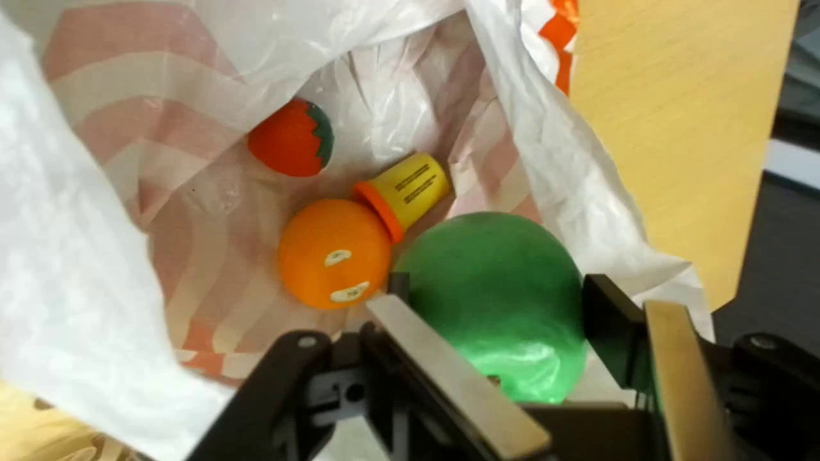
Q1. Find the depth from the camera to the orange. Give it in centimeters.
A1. 30.9 centimetres

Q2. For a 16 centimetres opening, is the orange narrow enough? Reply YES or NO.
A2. YES

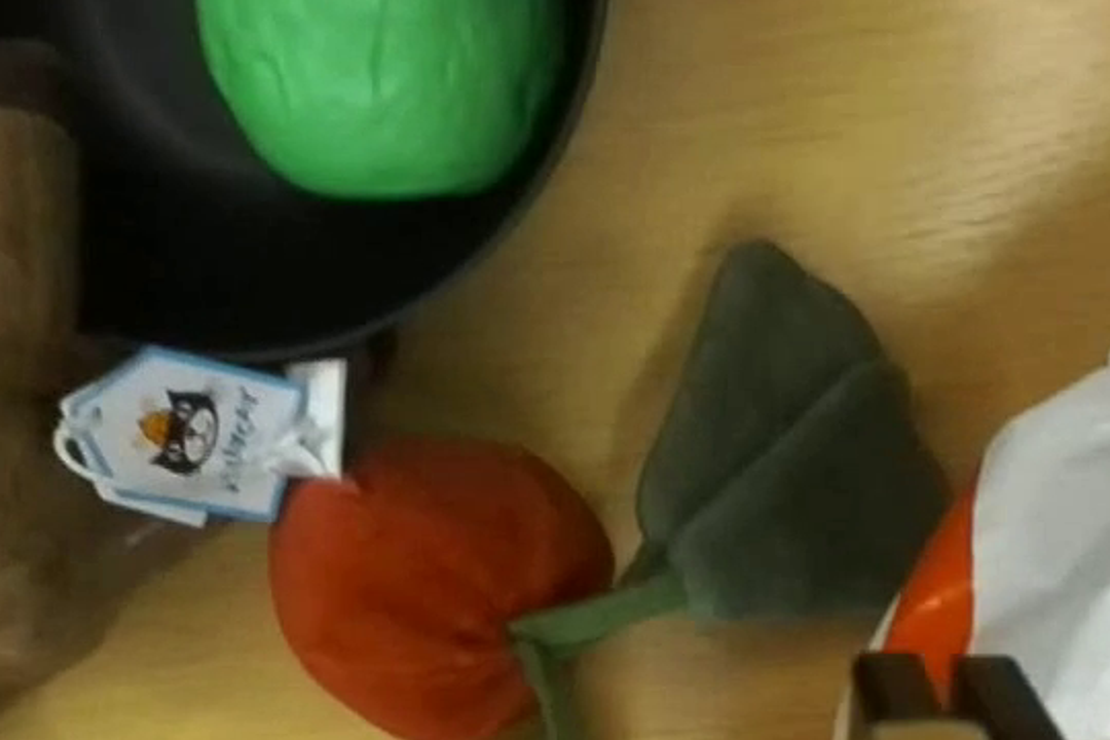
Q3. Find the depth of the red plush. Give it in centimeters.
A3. 34.7 centimetres

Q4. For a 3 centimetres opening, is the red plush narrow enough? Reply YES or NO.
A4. NO

